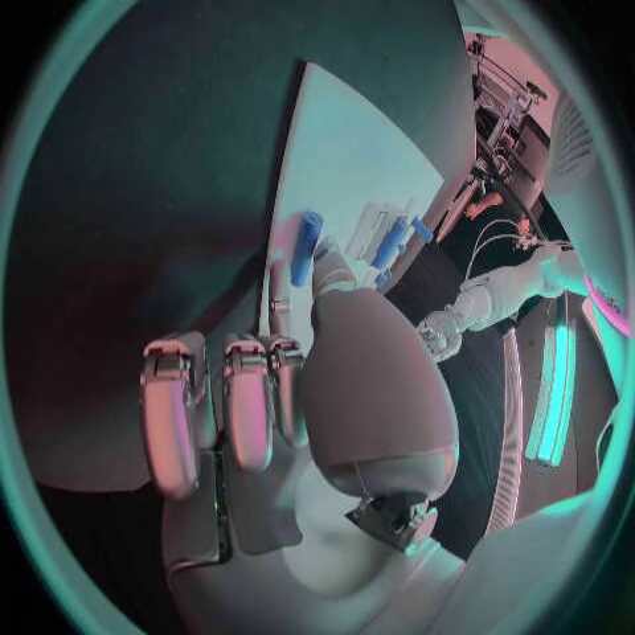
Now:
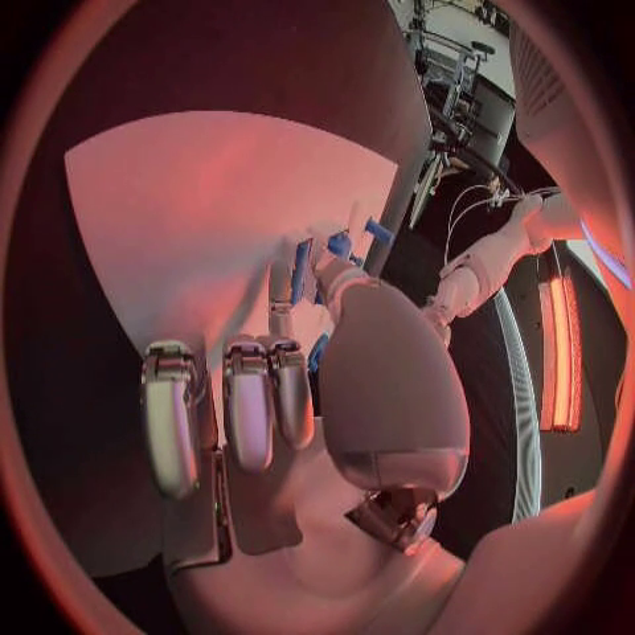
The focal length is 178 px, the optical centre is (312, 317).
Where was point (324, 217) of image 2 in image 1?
[393, 199]
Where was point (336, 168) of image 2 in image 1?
[409, 167]
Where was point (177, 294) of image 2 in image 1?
[311, 202]
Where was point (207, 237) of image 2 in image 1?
[341, 174]
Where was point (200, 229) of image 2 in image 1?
[340, 167]
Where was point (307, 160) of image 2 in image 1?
[398, 154]
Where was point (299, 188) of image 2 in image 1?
[389, 171]
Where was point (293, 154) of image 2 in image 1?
[393, 146]
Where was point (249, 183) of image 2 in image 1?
[370, 153]
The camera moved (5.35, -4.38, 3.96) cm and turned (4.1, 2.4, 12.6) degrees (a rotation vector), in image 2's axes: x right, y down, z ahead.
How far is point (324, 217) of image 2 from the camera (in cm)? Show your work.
Match in image 1: (393, 199)
Lens distortion: too large to triangulate
Depth by eye ≈ 16.2 cm
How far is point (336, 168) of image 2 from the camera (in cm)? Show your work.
Match in image 1: (409, 167)
Lens distortion: too large to triangulate
Depth by eye ≈ 13.9 cm
